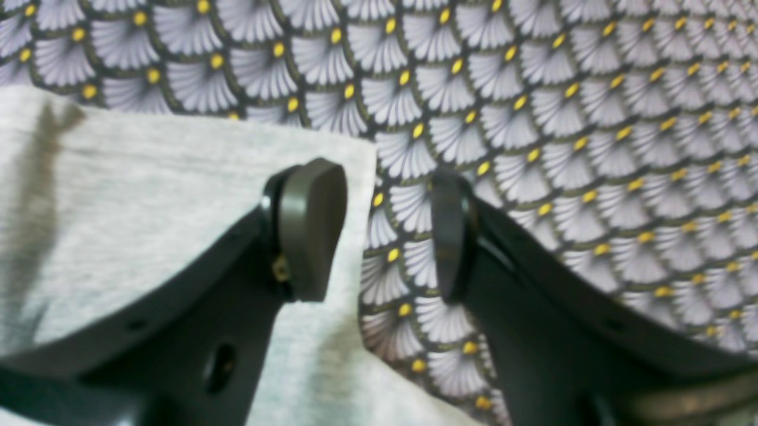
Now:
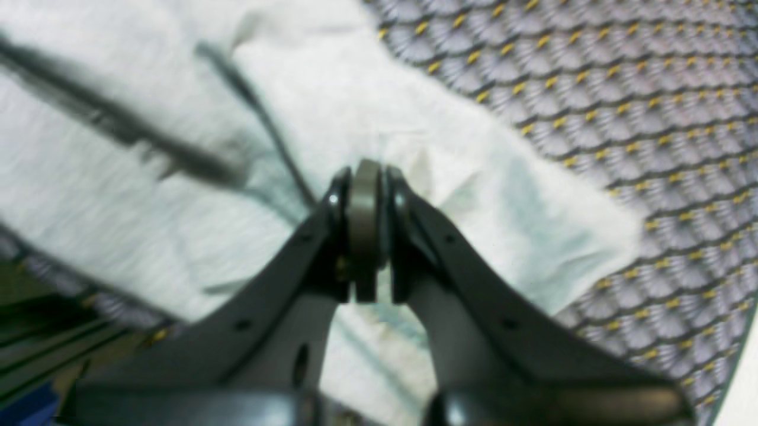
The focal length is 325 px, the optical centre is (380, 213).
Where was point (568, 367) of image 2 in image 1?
on the gripper
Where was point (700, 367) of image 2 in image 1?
out of view
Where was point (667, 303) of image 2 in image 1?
out of view
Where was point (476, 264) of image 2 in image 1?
on the gripper
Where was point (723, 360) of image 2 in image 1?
out of view
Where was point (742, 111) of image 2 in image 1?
out of view
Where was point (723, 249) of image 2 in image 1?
out of view
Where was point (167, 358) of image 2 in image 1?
on the gripper
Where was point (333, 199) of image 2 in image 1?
on the gripper
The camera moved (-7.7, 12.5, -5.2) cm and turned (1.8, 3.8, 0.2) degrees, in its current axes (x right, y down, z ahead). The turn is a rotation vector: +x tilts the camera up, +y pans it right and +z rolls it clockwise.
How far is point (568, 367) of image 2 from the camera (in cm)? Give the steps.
Same point in image 1: it moves with the camera, so can't triangulate
Depth by eye ≈ 4.9 cm
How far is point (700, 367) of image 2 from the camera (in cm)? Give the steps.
Same point in image 1: out of view, so can't triangulate
Depth by eye ≈ 23.3 cm
